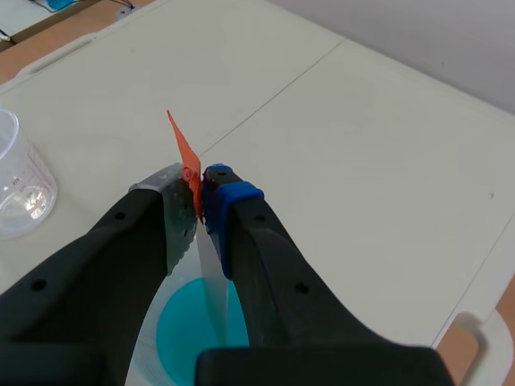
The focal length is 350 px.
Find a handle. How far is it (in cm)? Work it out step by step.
Location: (84, 40)
Endpoints: (19, 75), (95, 35)
Apparent size = sqrt((95 - 19)**2 + (75 - 35)**2) = 86 px
Physical size ~ 11.4 cm
Depth = focal length * physical size / apparent size = 350 * 11.4 / 86 = 46.4 cm
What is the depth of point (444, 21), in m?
0.485
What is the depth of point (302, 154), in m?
0.349
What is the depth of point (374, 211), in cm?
31.0
